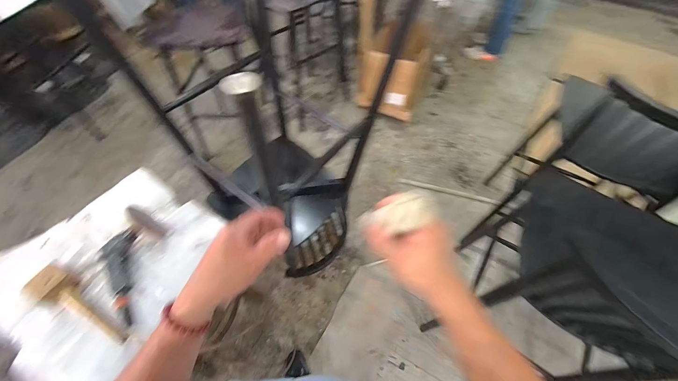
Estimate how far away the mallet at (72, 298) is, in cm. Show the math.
Edge pixels: (24, 284), (129, 336)
Real span ~ 26.9 cm
Apparent span = sqrt((129 - 24)**2 + (336 - 284)**2) = 117 px
Focal length ~ 290 px
Distance = focal length * real span / apparent span = 290 * 26.9 / 117 = 66.7 cm
